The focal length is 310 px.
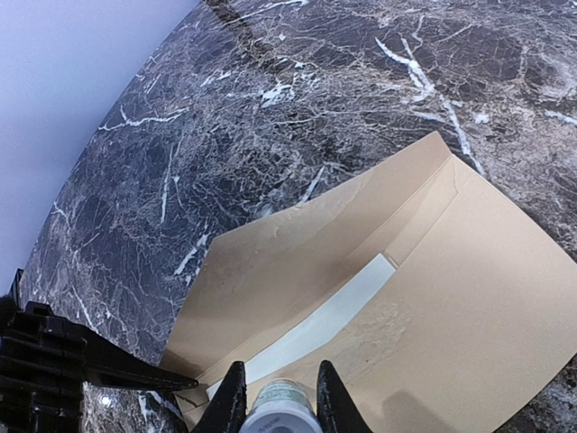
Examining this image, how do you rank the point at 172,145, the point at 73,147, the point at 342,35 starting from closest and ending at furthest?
the point at 342,35 < the point at 172,145 < the point at 73,147

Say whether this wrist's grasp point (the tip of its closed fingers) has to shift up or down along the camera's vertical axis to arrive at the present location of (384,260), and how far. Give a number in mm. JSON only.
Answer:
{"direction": "up", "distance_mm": 31}

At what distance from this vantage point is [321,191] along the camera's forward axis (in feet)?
0.58

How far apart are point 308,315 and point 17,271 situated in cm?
65.3

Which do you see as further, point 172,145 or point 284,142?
point 172,145

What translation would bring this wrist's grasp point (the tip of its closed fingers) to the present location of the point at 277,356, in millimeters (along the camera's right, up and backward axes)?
(-2, -21, -57)

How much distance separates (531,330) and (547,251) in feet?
0.12

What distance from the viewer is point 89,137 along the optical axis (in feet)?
1.60

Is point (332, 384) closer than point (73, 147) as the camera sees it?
Yes

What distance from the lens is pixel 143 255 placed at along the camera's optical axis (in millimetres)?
245

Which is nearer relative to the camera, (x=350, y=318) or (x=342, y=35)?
(x=350, y=318)

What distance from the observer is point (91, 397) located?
0.704ft

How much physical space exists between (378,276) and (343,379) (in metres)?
0.05

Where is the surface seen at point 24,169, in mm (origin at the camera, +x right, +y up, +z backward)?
(-471, 89, -431)

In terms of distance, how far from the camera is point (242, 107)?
0.837 feet

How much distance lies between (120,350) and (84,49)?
1.800 feet

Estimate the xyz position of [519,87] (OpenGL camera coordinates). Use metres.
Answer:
(0.142, 0.077, -0.134)

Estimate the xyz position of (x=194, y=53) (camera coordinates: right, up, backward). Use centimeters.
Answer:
(-11.8, 22.6, -37.5)

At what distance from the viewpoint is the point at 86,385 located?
225mm

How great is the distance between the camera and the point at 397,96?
177mm

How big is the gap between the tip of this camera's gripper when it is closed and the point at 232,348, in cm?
7.7

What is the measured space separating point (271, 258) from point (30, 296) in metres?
0.49

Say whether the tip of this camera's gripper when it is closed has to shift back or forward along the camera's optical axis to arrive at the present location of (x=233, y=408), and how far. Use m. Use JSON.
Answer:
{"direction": "back", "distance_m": 0.027}

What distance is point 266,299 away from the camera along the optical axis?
6.06 inches

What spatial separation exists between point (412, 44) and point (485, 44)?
5.4cm

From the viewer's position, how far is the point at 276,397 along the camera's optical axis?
3.11 inches

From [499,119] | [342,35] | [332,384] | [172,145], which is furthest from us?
[172,145]
